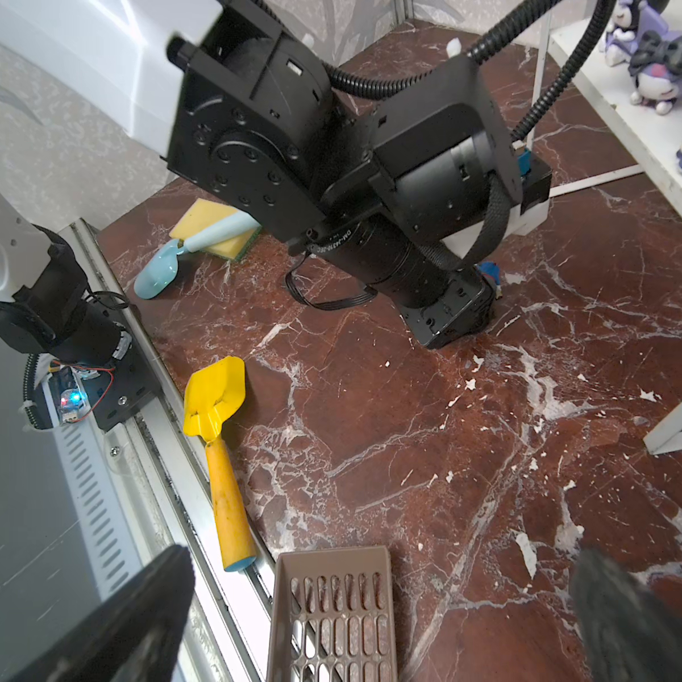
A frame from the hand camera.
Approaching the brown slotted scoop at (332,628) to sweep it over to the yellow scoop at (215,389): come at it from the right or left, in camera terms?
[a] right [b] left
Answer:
a
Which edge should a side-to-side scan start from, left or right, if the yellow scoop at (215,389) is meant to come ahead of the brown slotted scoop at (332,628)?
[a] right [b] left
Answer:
b
